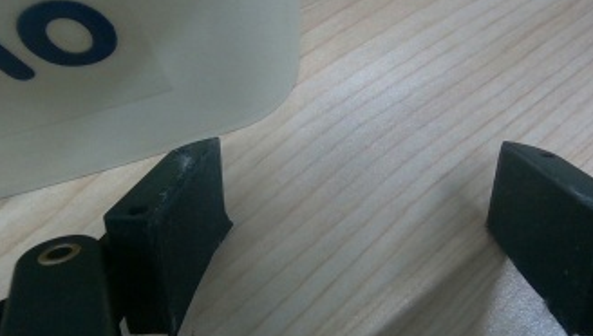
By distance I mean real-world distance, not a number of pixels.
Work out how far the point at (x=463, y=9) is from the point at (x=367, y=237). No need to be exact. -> 9 centimeters.
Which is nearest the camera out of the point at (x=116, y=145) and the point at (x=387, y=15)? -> The point at (x=116, y=145).
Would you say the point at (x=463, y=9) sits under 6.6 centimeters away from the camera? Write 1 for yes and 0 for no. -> 0
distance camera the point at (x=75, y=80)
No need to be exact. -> 8 centimeters.
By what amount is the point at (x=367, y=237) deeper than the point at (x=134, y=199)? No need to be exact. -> 3 centimeters.
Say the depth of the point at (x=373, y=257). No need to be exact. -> 10 centimeters.
